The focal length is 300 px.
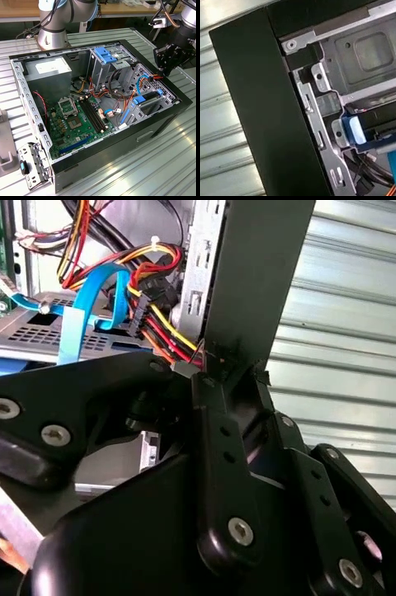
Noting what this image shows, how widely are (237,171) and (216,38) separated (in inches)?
8.62

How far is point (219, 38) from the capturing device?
168 millimetres

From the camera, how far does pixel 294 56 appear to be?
169 millimetres

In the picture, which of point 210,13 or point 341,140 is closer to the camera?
point 341,140

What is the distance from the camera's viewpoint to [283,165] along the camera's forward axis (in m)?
0.169

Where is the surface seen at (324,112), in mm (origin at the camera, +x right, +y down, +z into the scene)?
(16, 9, 185)

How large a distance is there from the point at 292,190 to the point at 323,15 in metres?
0.098

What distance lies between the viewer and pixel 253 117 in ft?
0.555

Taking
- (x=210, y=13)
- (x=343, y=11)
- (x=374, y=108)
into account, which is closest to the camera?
(x=343, y=11)

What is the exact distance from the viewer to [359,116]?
182mm

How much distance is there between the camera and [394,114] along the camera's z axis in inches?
7.15

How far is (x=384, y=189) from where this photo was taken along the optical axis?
1.059 ft

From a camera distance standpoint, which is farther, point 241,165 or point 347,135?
point 241,165

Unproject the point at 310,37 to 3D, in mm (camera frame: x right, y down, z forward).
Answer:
(7, -34, 169)

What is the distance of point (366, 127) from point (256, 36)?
3.30 inches

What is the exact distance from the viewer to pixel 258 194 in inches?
13.76

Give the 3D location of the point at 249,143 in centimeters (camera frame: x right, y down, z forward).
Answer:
(-2.8, 2.6, 17.1)

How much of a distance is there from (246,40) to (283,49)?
0.021 metres

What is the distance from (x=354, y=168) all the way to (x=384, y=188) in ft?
0.231

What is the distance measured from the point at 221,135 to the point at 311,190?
20.6 centimetres

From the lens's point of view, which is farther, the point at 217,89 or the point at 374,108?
the point at 217,89

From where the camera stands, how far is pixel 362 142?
175 mm

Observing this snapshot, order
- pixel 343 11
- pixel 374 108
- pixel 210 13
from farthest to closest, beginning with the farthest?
pixel 210 13 > pixel 374 108 > pixel 343 11
